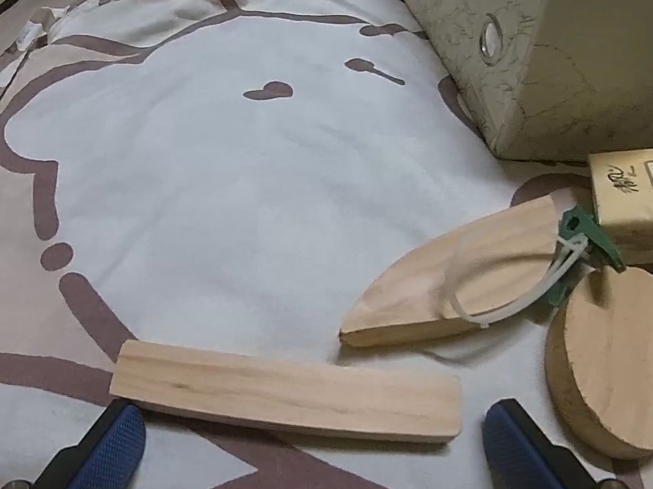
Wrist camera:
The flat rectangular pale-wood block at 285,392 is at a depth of 0.103 m.
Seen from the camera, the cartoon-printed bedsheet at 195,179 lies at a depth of 0.158 m.
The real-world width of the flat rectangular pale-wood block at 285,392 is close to 0.019 m.
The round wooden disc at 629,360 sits 0.098 m from the camera.
